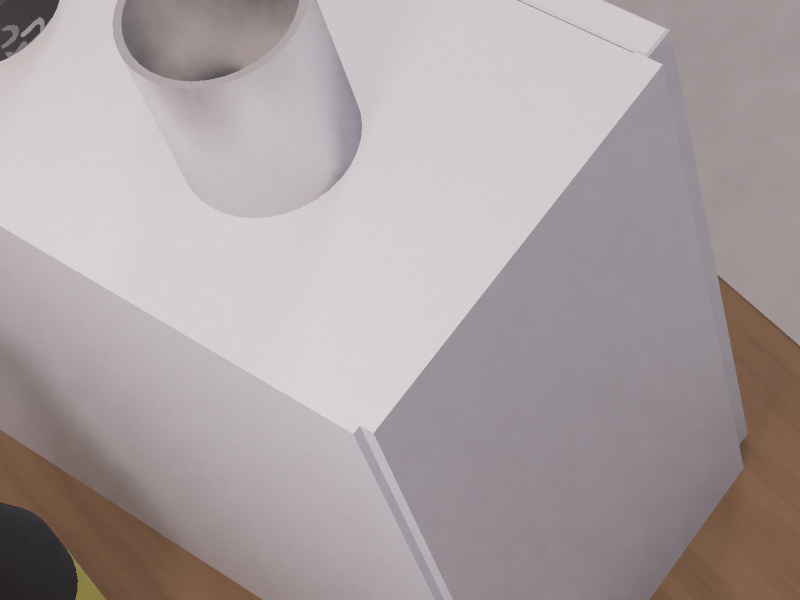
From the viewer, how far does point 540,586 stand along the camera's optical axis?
2.988 ft

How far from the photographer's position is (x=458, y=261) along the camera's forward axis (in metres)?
0.769

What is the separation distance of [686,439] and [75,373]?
0.839 ft

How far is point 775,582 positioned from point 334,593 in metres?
0.200

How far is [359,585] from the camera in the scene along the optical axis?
911mm

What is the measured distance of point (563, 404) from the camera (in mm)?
851

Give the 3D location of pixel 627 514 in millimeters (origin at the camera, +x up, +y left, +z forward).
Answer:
(-88, -94, 952)

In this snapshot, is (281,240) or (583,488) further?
(583,488)

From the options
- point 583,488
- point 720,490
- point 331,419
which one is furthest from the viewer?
point 720,490

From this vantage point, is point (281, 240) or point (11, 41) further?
point (11, 41)

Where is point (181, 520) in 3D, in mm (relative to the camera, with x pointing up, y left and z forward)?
(-99, 98, 1034)

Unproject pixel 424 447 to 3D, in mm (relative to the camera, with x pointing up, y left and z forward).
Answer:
(-49, -8, 775)

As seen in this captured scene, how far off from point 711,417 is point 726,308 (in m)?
0.118

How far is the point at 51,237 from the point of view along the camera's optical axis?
81.1 cm

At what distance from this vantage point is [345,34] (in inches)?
32.71

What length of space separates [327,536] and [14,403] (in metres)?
0.242

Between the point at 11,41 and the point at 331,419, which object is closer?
the point at 331,419

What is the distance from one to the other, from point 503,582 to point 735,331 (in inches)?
9.88

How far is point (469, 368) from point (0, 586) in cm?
24.2

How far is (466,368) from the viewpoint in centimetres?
77.4

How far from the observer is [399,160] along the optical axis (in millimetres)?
796

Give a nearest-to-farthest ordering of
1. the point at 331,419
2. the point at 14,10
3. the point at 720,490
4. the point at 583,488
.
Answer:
the point at 331,419, the point at 14,10, the point at 583,488, the point at 720,490

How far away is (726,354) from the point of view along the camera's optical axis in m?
0.983
